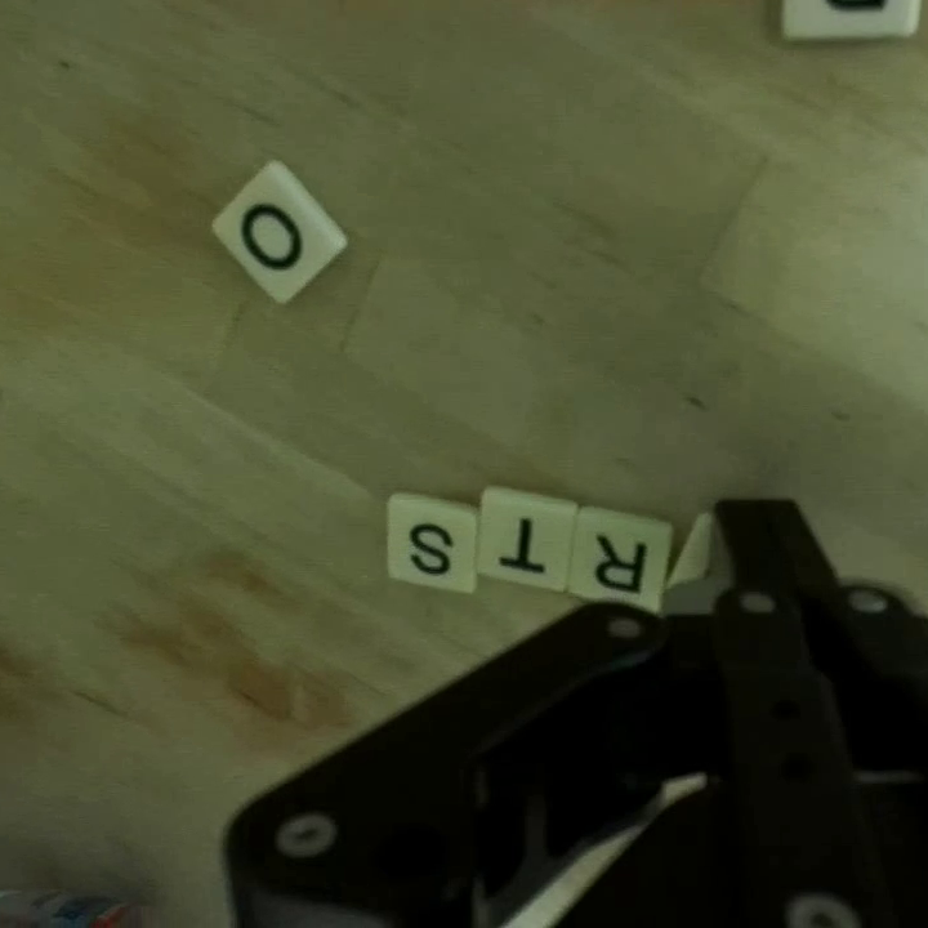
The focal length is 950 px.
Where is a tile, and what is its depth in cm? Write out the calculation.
Position in the image: (279, 233)
Opposite edges: (240, 192), (317, 273)
Span in pixels = sqrt((317 - 240)^2 + (273 - 192)^2) = 112 px
True span ≈ 1.9 cm
Distance = focal length * true span / span in pixels = 950 * 1.9 / 112 = 16.1 cm
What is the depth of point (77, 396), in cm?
19.7
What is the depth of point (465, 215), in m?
0.163
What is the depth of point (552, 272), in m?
0.164
